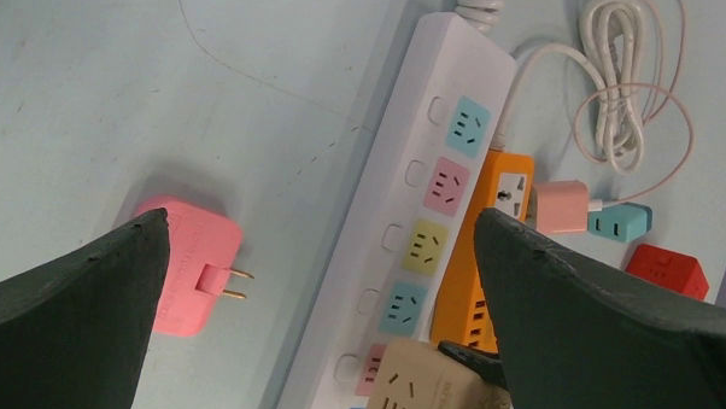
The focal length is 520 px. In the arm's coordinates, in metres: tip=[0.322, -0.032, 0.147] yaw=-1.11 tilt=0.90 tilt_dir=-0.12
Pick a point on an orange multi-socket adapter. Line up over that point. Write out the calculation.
Orange multi-socket adapter: at (462, 325)
Spot straight below the gripper: (168, 157)
Error right in the picture ≈ 0.202 m
Error up in the picture ≈ -0.142 m
Picture right, in the arm's axes = (cos(yaw), sin(yaw)) = (cos(-1.11), sin(-1.11)) = (0.445, -0.896)
Picture up, in the arm's axes = (-sin(yaw), cos(yaw)) = (0.896, 0.445)
Move = error right × picture right + error up × picture up = 0.202 × (0.445, -0.896) + (-0.142) × (0.896, 0.445) = (-0.037, -0.244) m
New position = tip + move = (0.322, -0.032) + (-0.037, -0.244) = (0.285, -0.276) m
Distance to move = √((-0.037)² + (-0.244)²) = 0.247 m
Lined up already (within 0.02 m)? 0.247 ≥ 0.02, so no
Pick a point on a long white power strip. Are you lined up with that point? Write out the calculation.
Long white power strip: at (402, 226)
Spot straight below the gripper: (168, 157)
Error right in the picture ≈ 0.133 m
Error up in the picture ≈ -0.053 m
Picture right, in the arm's axes = (cos(yaw), sin(yaw)) = (cos(-1.11), sin(-1.11)) = (0.445, -0.896)
Picture up, in the arm's axes = (-sin(yaw), cos(yaw)) = (0.896, 0.445)
Move = error right × picture right + error up × picture up = 0.133 × (0.445, -0.896) + (-0.053) × (0.896, 0.445) = (0.012, -0.143) m
New position = tip + move = (0.322, -0.032) + (0.012, -0.143) = (0.334, -0.175) m
Distance to move = √(0.012² + (-0.143)²) = 0.144 m
Lined up (within 0.02 m)? 0.144 ≥ 0.02, so no
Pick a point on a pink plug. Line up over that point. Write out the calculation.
Pink plug: at (206, 234)
Spot straight below the gripper: (168, 157)
Error right in the picture ≈ 0.013 m
Error up in the picture ≈ -0.039 m
Picture right, in the arm's axes = (cos(yaw), sin(yaw)) = (cos(-1.11), sin(-1.11)) = (0.445, -0.896)
Picture up, in the arm's axes = (-sin(yaw), cos(yaw)) = (0.896, 0.445)
Move = error right × picture right + error up × picture up = 0.013 × (0.445, -0.896) + (-0.039) × (0.896, 0.445) = (-0.029, -0.029) m
New position = tip + move = (0.322, -0.032) + (-0.029, -0.029) = (0.293, -0.061) m
Distance to move = √((-0.029)² + (-0.029)²) = 0.041 m
Lined up already (within 0.02 m)? 0.041 ≥ 0.02, so no
